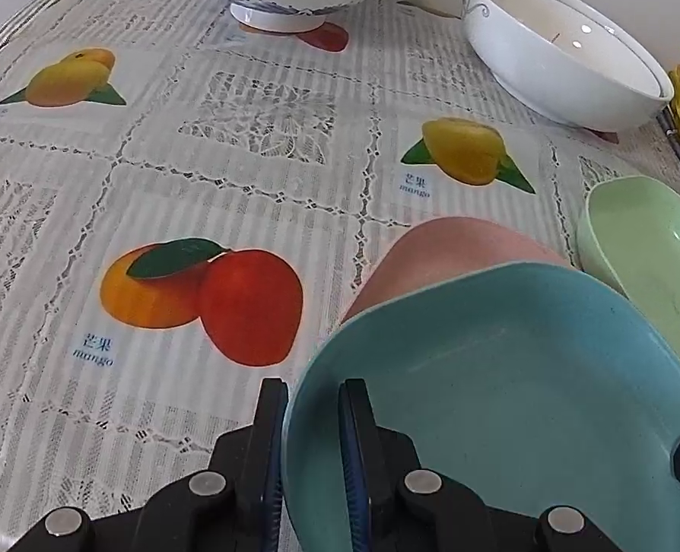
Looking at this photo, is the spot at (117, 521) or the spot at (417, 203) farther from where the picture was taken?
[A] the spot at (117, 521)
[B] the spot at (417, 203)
B
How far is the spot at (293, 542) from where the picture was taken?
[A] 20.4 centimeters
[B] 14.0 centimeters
B
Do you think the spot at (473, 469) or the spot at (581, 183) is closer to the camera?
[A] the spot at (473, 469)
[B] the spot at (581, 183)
A
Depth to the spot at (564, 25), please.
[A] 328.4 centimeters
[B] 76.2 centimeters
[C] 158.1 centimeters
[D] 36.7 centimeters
D
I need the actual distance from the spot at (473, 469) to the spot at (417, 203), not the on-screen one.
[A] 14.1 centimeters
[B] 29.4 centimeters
A
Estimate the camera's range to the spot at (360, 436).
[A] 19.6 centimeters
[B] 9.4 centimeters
B
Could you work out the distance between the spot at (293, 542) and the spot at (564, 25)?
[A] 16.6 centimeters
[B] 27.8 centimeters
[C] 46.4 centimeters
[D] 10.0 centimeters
C
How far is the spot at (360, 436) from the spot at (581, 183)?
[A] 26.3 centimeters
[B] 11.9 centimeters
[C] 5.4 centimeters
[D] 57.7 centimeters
A
